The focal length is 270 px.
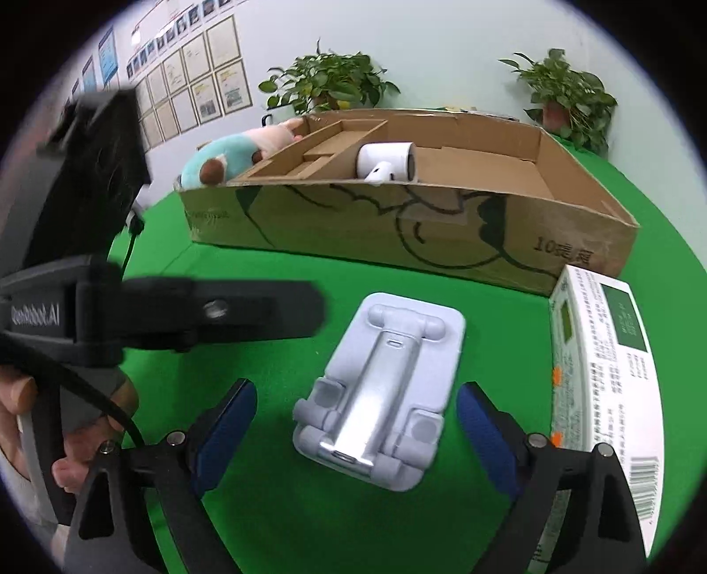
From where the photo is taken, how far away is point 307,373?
0.153 meters

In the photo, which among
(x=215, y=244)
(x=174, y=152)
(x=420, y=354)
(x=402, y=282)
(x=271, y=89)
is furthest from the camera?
(x=174, y=152)

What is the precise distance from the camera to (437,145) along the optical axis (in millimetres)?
409

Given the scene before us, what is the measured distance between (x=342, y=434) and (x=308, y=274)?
0.445ft

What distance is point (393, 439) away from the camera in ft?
0.361

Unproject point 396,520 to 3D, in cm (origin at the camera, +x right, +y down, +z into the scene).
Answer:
(1.8, 9.8, 9.3)

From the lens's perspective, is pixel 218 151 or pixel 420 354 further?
pixel 218 151

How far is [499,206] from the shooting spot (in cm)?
13.9

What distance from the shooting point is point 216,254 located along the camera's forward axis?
10.12 inches

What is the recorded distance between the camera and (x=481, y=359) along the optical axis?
5.73 inches

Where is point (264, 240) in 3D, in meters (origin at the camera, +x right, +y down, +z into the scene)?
(-0.085, -0.058, 0.233)

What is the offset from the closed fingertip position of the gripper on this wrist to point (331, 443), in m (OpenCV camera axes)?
(-0.012, 0.025, -0.021)

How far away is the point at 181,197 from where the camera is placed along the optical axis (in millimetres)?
224

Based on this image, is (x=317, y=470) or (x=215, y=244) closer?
(x=317, y=470)

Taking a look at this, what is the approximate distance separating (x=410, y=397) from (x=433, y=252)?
4.13 inches

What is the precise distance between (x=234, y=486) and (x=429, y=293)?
0.569ft

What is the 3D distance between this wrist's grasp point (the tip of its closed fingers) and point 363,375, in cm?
0.3

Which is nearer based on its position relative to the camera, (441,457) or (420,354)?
(441,457)

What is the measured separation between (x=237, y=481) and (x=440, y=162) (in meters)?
0.438

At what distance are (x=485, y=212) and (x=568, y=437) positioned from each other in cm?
13.5

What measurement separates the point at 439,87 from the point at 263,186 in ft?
3.719

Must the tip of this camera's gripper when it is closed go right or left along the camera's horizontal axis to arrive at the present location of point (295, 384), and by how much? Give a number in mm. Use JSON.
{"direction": "left", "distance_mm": 36}

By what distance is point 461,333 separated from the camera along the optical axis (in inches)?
5.57

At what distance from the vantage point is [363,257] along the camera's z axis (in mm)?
209

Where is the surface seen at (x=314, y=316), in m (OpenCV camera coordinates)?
(-0.014, 0.004, 0.090)

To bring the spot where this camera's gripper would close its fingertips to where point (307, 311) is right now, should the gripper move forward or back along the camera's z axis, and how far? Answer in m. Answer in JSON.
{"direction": "back", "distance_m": 0.041}

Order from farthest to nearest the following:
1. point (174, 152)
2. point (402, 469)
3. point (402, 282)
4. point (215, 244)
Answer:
point (174, 152)
point (215, 244)
point (402, 282)
point (402, 469)
